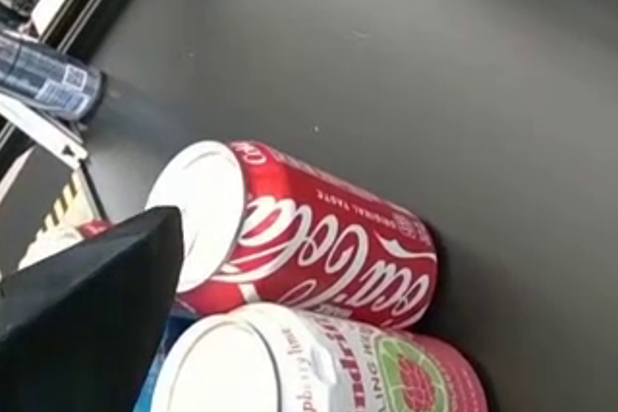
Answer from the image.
With y pointing up, when moving the mouse from the pink-and-white can at (292, 387) to the red can at (300, 242), is the vertical offset negative or positive?

positive

Rejecting the object shown higher in the frame, which of the red can at (300, 242) or the pink-and-white can at (292, 387) would be chosen?

the pink-and-white can

